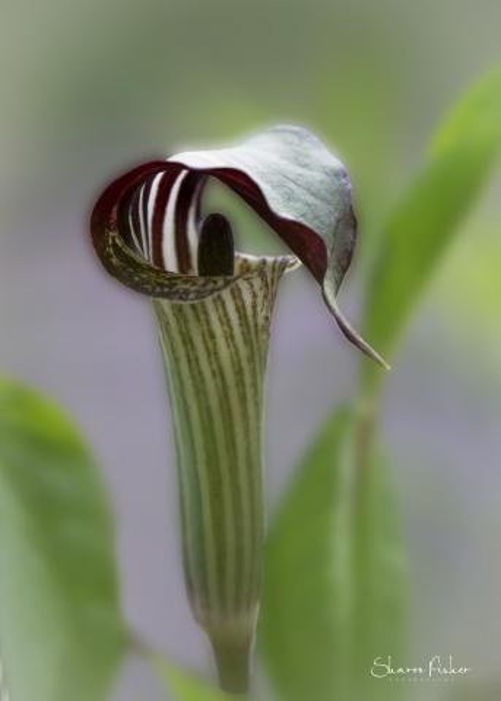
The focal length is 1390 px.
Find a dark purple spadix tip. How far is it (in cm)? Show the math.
Location: (216, 247)
Opposite edges: (215, 276), (216, 213)
Size in the image = sqrt((216 - 215)^2 + (276 - 213)^2) = 63 px
True size: about 1.1 cm
Distance = focal length * true size / size in the image = 1390 * 1.1 / 63 = 24.3 cm
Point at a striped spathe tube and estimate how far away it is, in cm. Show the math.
Location: (227, 336)
Opposite edges: (222, 687), (231, 148)
Size in the image = sqrt((231 - 222)^2 + (687 - 148)^2) = 539 px
True size: about 9.4 cm
Distance = focal length * true size / size in the image = 1390 * 9.4 / 539 = 24.2 cm
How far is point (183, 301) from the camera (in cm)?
23.1
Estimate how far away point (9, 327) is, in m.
0.26
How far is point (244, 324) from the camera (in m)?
0.24
